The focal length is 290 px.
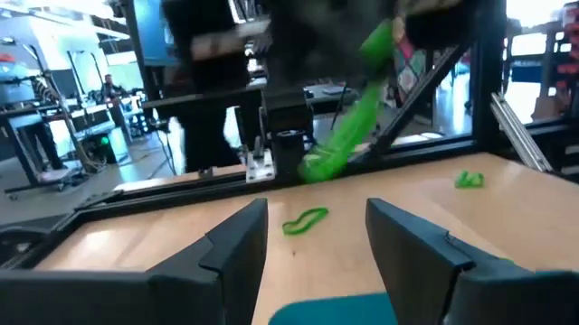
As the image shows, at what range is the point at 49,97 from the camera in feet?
10.985

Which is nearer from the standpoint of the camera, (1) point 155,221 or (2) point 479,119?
(1) point 155,221

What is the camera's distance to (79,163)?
3624mm

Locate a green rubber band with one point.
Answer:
(348, 145)

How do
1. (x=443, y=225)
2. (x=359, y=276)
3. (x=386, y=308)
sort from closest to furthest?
(x=386, y=308)
(x=359, y=276)
(x=443, y=225)

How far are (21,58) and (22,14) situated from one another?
46.1cm

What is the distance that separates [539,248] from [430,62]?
0.347m

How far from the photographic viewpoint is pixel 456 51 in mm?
491

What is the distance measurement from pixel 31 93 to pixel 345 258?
4.242 metres

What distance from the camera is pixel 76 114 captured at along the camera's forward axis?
3560 millimetres

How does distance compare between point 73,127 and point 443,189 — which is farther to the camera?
point 73,127

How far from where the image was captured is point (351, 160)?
21.00 inches

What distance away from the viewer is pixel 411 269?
0.247 ft

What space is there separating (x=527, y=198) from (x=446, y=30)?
0.295 m

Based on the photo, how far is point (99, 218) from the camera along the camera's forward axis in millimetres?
505

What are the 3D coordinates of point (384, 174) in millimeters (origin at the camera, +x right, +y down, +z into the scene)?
(162, 15, 513)

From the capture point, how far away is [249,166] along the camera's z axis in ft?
1.842

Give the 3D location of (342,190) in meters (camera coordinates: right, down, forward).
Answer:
(0.082, 0.041, 0.478)
